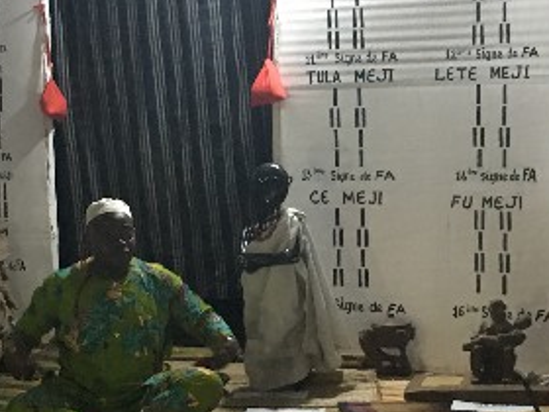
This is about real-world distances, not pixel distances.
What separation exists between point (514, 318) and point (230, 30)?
6.94 feet

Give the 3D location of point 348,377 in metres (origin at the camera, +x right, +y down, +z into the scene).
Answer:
(0.37, 0.86, 6.07)

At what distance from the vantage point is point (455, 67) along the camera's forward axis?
6087 millimetres

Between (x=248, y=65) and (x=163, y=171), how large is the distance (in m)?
0.76

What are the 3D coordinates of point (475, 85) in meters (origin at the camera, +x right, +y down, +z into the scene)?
(0.99, -0.59, 6.06)

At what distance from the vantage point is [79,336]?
504cm

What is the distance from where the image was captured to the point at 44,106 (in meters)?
6.73

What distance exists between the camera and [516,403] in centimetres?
547

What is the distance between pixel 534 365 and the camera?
6053 mm

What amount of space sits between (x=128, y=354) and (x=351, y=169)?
181 centimetres

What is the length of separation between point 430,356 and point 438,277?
1.34 feet

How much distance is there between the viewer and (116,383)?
16.5 feet

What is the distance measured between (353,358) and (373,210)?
0.77 meters

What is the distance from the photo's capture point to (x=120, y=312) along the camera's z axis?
5.05 meters

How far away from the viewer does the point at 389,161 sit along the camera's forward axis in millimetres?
6246

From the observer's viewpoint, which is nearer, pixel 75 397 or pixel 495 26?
pixel 75 397

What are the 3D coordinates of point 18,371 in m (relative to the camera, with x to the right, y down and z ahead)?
(-1.08, 0.70, 5.11)

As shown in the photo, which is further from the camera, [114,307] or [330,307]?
[330,307]

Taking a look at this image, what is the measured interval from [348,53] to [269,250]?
111cm

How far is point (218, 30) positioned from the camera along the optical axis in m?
6.55
